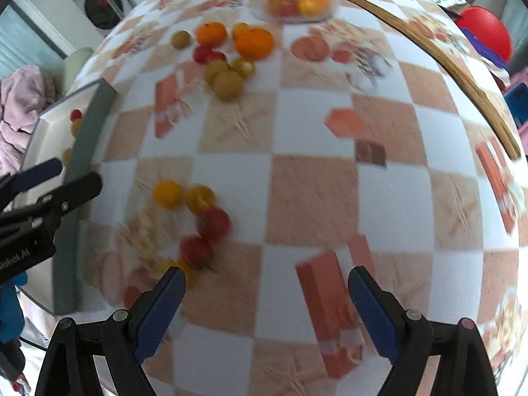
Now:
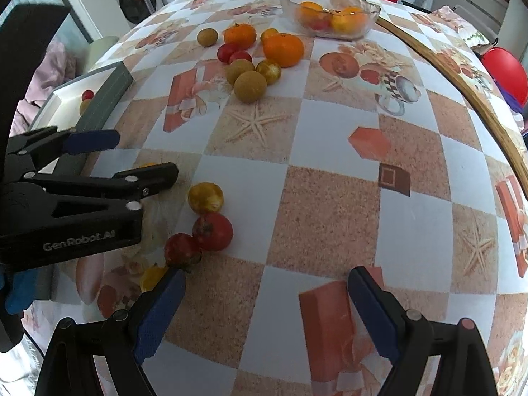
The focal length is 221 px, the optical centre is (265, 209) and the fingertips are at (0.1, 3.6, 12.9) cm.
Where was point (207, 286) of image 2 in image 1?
[216, 269]
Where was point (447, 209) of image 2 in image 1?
[425, 176]
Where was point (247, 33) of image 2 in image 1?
[218, 31]
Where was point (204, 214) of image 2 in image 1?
[199, 212]
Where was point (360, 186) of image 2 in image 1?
[338, 165]
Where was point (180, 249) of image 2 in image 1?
[189, 243]
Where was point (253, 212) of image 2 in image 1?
[247, 201]
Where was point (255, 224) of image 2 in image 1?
[249, 211]
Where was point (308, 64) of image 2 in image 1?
[280, 53]
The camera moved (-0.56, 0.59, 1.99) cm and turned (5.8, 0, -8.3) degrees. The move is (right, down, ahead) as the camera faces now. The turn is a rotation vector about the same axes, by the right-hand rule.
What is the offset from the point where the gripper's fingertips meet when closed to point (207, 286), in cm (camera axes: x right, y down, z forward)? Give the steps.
Match in image 1: (216, 269)
Lens distortion: small
Without the rotation = (216, 269) rotated by (-5.8, 0, 8.3) degrees = (204, 286)
Disparity in x = 204 − 207 = -3 px, too small to triangulate
Depth ≈ 12.2 cm
Right of the camera ≈ -3.5 cm
Down from the camera ≈ 4.5 cm
Offset = (right, down, depth) − fingertips = (-3.5, 4.5, 12.2) − (0.1, 3.6, 12.9) = (-3.6, 0.9, -0.7) cm
Between the fingers? maybe
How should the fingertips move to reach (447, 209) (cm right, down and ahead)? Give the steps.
Match in image 1: (425, 176)
Lens distortion: too large to triangulate
Depth ≈ 11.9 cm
Right of the camera ≈ 13.1 cm
Down from the camera ≈ 0.0 cm
Offset = (right, down, depth) − fingertips = (13.1, 0.0, 11.9) − (0.1, 3.6, 12.9) = (13.0, -3.6, -1.0) cm
Between the fingers? no
